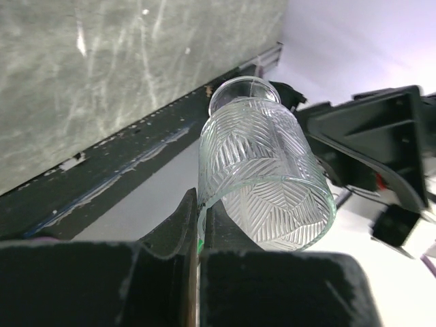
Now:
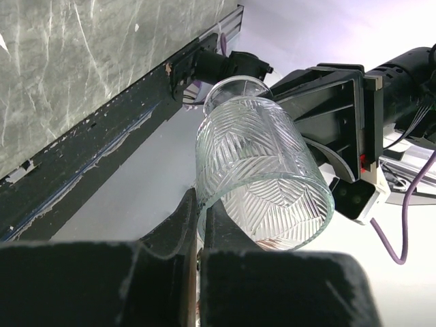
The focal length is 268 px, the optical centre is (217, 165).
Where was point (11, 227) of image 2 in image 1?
[55, 211]
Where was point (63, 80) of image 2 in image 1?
[121, 87]
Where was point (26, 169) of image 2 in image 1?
[77, 160]
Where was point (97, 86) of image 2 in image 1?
[147, 96]
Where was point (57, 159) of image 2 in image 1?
[102, 157]
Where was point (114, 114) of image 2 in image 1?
[157, 125]
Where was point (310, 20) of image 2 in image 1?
[346, 60]
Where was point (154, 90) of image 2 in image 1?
[194, 108]
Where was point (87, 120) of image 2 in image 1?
[133, 126]
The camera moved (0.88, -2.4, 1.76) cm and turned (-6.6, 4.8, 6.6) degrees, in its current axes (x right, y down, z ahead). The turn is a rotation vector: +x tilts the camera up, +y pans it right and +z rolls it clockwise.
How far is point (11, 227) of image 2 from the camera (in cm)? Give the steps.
Same point in image 1: (55, 211)
Lens distortion: small
Corrected for the turn = (55, 211) rotated by (6.6, -4.8, -6.6) degrees = (31, 202)
Shift in y = 202 - 227 = -25 px
Pixels from centre = 202 - 165 = 37 px
Depth = (focal length * move down - pixels from centre * move ahead) / shift = (268 * (-2.4) - 37 * 1.76) / (-25) = (-643.2 - 65.12) / (-25) = -708.32 / (-25) = 28.3 cm
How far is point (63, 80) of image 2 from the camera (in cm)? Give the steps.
Same point in image 1: (121, 87)
Lens distortion: small
Corrected for the turn = (121, 87) rotated by (6.6, -4.8, -6.6) degrees = (79, 63)
Shift in y = 63 - 80 = -17 px
Pixels from centre = 63 - 165 = -102 px
Depth = (focal length * move down - pixels from centre * move ahead) / shift = (268 * (-2.4) - (-102) * 1.76) / (-17) = (-643.2 - (-179.52)) / (-17) = -463.68 / (-17) = 27.3 cm
